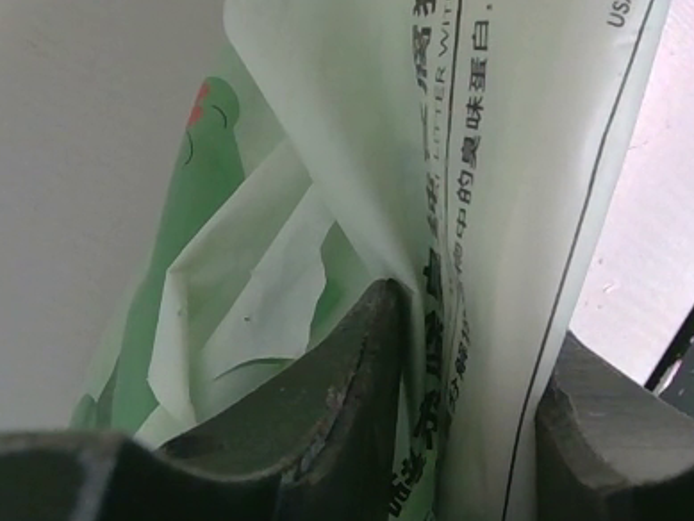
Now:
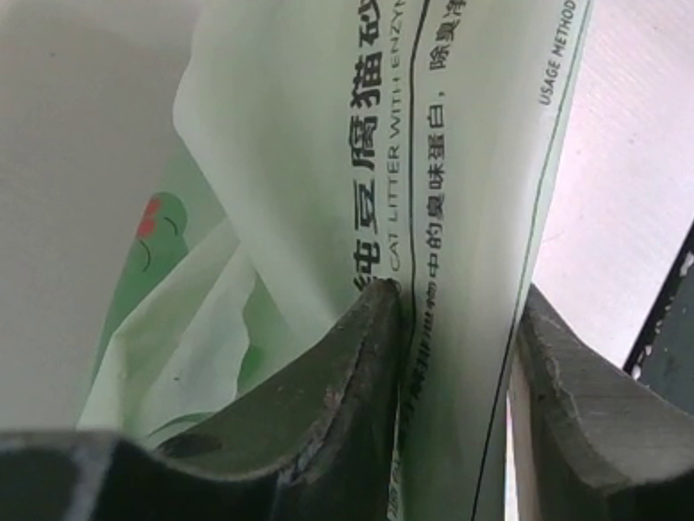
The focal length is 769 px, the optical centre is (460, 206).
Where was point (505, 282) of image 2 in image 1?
moved
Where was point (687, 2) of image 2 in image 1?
out of view
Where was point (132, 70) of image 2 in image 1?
out of view
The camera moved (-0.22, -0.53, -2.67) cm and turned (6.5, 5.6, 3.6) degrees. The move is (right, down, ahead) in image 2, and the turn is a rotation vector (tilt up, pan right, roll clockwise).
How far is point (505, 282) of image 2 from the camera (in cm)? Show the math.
Match in image 1: it moved, so can't triangulate
Estimated depth ~ 11.8 cm
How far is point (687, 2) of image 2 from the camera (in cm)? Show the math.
Match in image 1: out of view, so can't triangulate
Estimated depth ~ 33.9 cm
